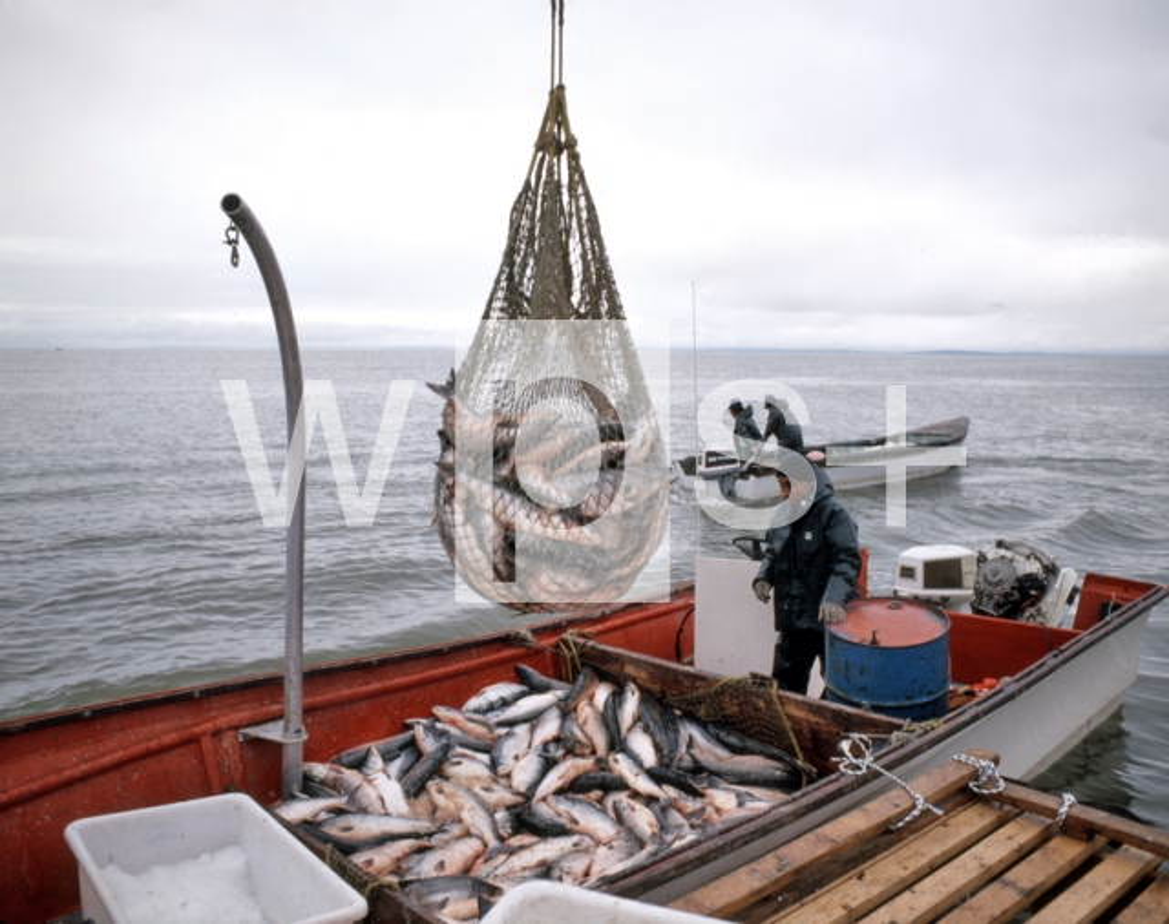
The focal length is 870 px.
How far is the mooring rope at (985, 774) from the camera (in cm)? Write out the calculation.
Edges: (966, 753), (990, 795)
Physical size ≈ 23.2 cm
Apparent size = √((990 − 966)² + (795 − 753)²) = 48 px
Depth = focal length × physical size ÷ apparent size = 870 × 23.2 ÷ 48 = 420.5 cm
